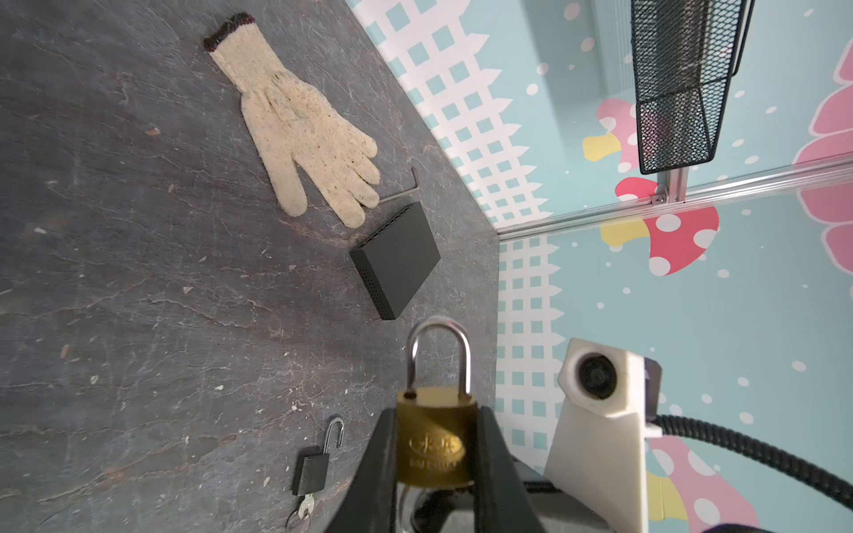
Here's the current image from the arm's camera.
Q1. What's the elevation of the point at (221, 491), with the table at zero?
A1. About 0.0 cm

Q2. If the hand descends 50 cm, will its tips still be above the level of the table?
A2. Nope

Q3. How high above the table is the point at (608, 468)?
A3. About 26.2 cm

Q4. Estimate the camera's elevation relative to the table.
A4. About 27.6 cm

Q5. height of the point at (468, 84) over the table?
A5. About 9.0 cm

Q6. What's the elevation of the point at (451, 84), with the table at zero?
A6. About 6.2 cm

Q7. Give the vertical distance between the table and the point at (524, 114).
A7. About 16.6 cm

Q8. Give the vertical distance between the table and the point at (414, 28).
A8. About 5.1 cm

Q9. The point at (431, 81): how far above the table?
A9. About 3.1 cm

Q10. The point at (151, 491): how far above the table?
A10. About 0.0 cm

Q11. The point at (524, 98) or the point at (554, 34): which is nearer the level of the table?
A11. The point at (524, 98)

